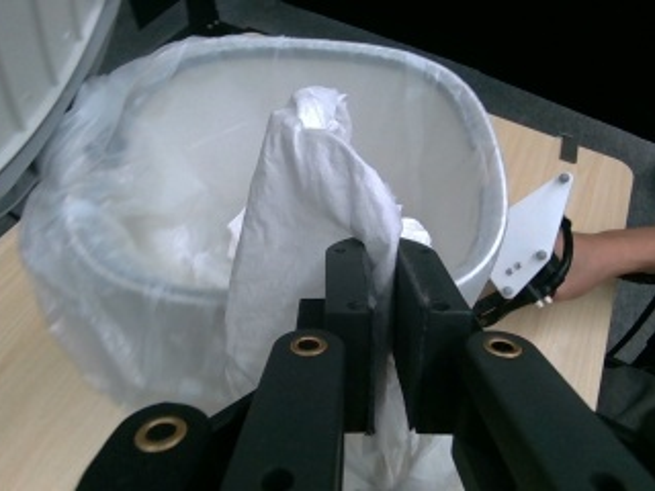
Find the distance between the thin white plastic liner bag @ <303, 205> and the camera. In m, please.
0.12
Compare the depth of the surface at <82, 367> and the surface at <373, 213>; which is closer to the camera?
surface at <373, 213>
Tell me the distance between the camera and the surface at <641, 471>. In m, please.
0.05
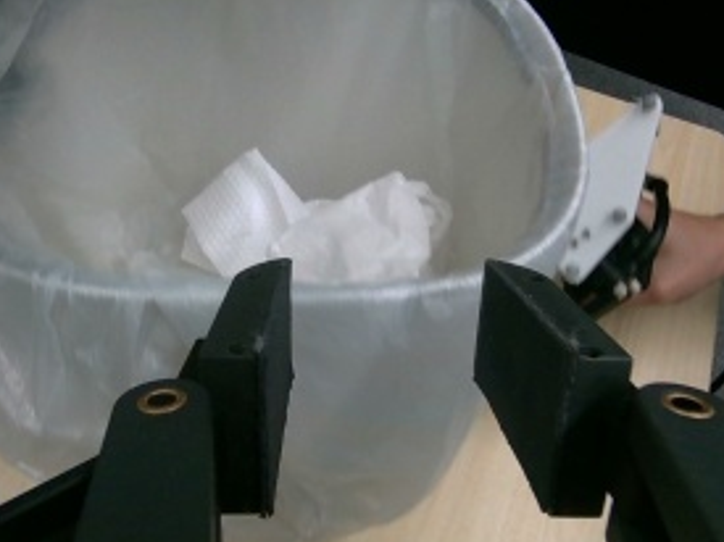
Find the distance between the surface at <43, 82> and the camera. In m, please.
0.20
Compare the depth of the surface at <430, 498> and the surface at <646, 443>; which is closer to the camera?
surface at <646, 443>
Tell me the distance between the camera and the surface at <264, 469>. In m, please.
0.08
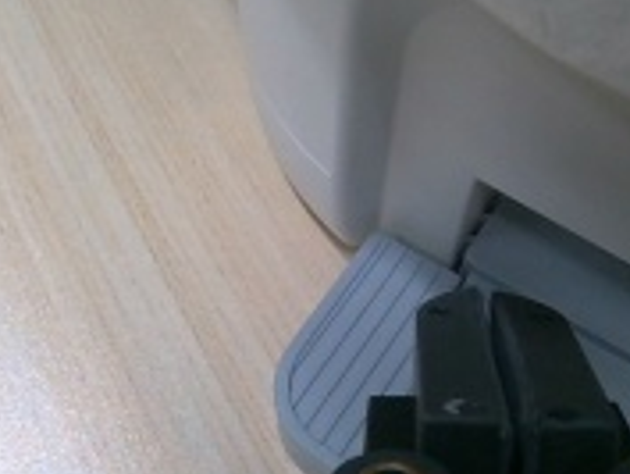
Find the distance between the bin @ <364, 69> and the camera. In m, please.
0.10
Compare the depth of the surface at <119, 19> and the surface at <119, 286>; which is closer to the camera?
surface at <119, 286>
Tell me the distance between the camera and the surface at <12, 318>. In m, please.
0.13
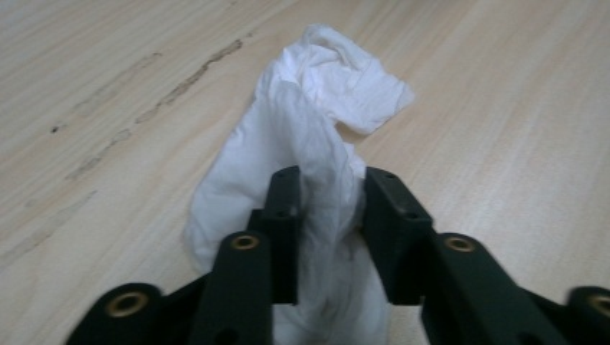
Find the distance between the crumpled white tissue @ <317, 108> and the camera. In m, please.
0.11
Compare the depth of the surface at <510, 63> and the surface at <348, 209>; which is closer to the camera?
surface at <348, 209>
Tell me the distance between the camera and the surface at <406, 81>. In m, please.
0.14
